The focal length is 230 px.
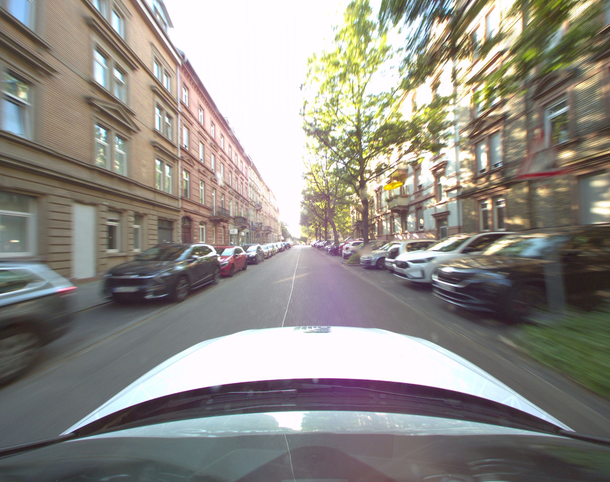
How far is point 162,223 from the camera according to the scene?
16052 mm

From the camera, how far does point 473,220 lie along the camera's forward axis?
14562 millimetres

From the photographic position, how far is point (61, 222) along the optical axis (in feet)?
27.3

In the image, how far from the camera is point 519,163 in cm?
338

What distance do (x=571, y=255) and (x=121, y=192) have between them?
49.5ft

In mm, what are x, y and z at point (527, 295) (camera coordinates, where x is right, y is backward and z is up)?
(3884, -4057, -983)

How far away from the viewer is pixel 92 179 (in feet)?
32.0

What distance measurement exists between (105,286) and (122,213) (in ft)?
25.6

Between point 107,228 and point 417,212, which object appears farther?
point 417,212

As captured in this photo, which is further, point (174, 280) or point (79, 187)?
point (79, 187)

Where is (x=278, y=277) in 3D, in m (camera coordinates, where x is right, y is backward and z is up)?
(-1.35, -10.05, -1.66)

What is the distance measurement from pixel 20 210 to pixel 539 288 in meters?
14.2

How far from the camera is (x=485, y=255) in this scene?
475cm

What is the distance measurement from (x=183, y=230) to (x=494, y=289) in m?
18.9

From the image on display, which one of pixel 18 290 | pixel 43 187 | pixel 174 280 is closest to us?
pixel 18 290

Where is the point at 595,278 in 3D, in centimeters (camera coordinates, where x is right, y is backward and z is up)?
(473, -377, -63)

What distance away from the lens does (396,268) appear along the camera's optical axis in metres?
7.44

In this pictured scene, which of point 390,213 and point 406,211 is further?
point 390,213

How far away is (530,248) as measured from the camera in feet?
17.4

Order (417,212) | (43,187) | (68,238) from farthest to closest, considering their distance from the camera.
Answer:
(417,212), (68,238), (43,187)

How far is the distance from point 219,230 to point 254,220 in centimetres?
1856

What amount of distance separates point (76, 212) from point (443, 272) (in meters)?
12.8

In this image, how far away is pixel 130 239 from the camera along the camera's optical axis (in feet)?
38.1
